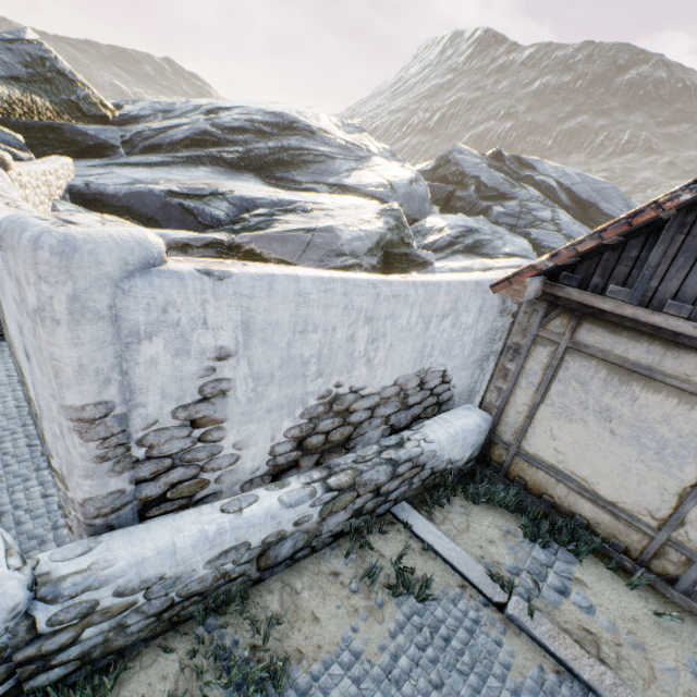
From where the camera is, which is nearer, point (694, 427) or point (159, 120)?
point (694, 427)

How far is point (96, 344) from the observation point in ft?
7.06

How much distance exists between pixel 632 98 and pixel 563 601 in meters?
105

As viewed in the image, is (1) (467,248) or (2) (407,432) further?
(1) (467,248)

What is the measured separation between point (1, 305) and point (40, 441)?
2123 mm

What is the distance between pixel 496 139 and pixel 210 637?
94.8 metres

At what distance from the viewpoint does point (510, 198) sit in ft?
63.3

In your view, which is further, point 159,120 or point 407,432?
point 159,120

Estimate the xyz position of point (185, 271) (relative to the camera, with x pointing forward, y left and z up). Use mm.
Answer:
(2367, 1106, 522)

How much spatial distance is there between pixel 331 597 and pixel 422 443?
1956mm

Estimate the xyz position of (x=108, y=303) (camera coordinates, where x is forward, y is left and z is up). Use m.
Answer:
(2.12, 1.46, 0.27)

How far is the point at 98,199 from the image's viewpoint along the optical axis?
386 inches

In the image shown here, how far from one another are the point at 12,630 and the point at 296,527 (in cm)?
206

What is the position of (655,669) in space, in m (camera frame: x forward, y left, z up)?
(3.44, -3.02, -3.16)

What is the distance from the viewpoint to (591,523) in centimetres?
462

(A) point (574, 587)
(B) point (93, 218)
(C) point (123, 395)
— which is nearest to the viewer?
(B) point (93, 218)

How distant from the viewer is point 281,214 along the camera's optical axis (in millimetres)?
9133

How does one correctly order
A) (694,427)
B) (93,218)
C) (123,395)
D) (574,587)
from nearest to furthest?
(93,218)
(123,395)
(694,427)
(574,587)

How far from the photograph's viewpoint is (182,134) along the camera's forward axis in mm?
13617

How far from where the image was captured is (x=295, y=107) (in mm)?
18703

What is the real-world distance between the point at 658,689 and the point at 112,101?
27.3 metres

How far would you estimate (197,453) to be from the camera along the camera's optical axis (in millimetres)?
3004

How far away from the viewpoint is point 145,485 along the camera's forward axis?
2838 millimetres
